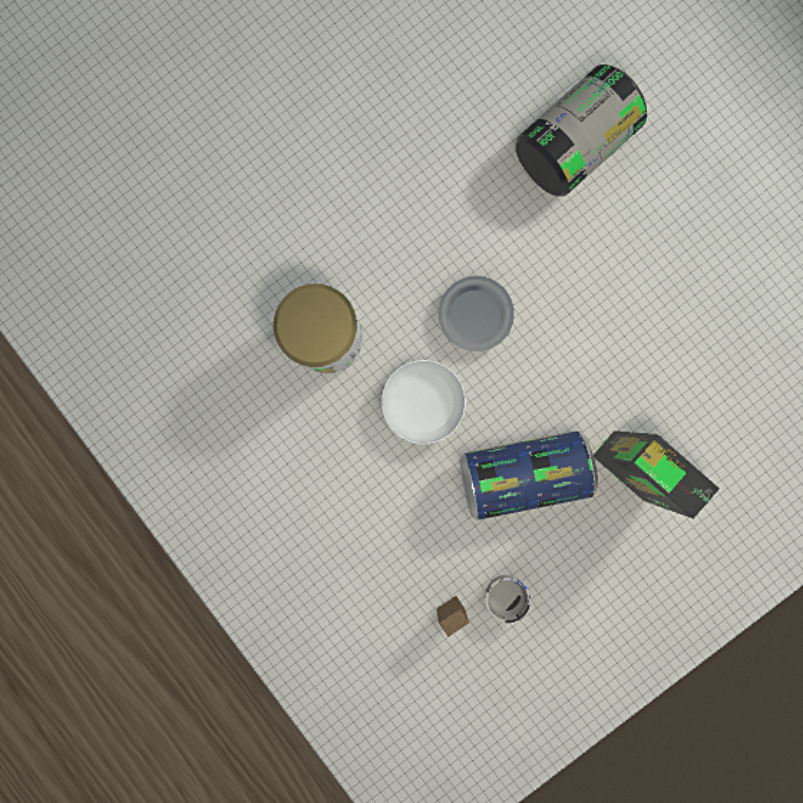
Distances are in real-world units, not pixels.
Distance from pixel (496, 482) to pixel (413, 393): 12.9 centimeters
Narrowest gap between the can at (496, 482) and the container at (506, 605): 6.2 centimeters
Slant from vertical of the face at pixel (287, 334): 88°
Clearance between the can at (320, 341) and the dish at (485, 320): 7.8 centimeters
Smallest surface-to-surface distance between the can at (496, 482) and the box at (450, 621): 8.3 centimeters
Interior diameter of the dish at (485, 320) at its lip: 6.9 centimeters
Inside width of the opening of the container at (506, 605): 4.0 centimeters
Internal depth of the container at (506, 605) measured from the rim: 2.4 centimeters
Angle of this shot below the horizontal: 89°
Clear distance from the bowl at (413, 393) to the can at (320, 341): 4.0 centimeters
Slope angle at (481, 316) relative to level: 0°
